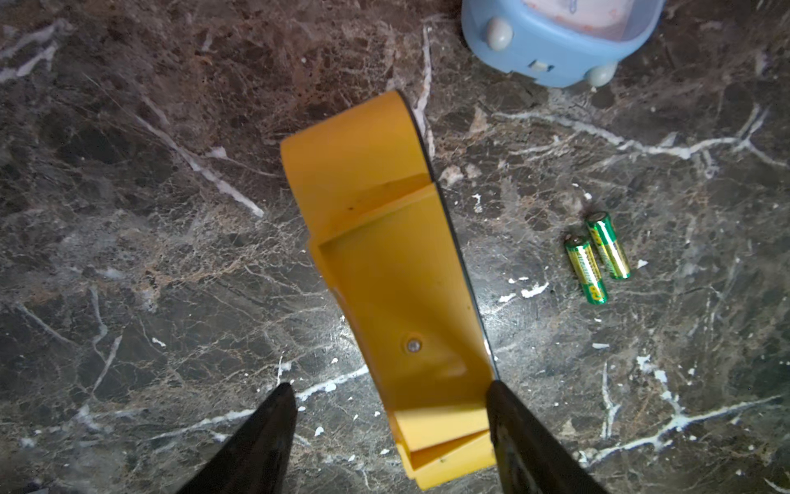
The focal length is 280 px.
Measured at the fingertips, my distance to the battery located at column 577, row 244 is 168 mm.
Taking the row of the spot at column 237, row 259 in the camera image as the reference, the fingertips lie below it.
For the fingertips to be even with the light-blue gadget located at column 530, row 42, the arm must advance 95 mm.
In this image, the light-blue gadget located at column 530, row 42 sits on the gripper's right.
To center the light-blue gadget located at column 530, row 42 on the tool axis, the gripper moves 68 mm right and 107 mm up.
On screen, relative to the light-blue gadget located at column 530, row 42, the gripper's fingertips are lower.
